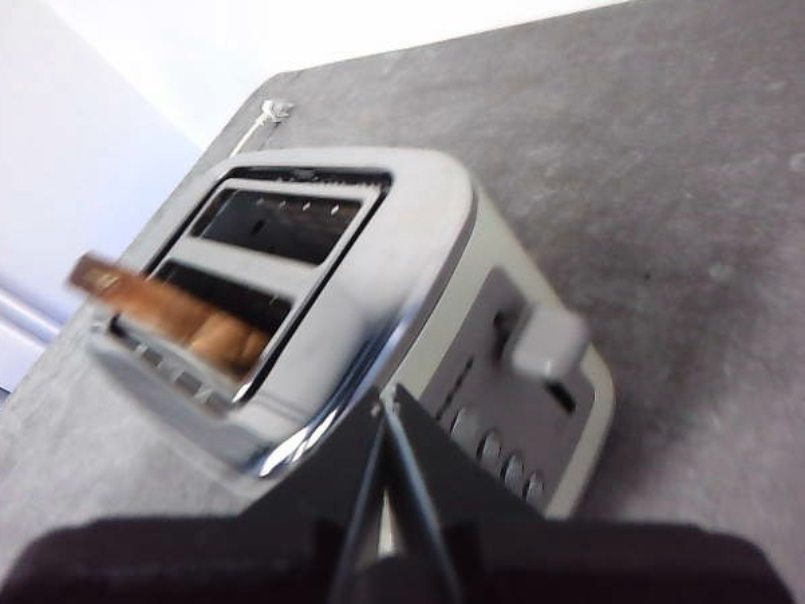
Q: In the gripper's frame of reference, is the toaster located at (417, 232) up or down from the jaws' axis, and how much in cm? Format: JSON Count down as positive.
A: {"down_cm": -0.9}
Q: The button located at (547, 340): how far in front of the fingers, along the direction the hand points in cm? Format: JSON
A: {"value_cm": 9.4}
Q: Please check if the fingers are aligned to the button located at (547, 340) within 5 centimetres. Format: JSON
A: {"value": false}
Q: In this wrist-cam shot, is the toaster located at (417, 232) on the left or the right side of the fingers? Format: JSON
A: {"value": "right"}
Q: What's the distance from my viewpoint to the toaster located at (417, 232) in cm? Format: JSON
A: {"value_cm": 22.3}
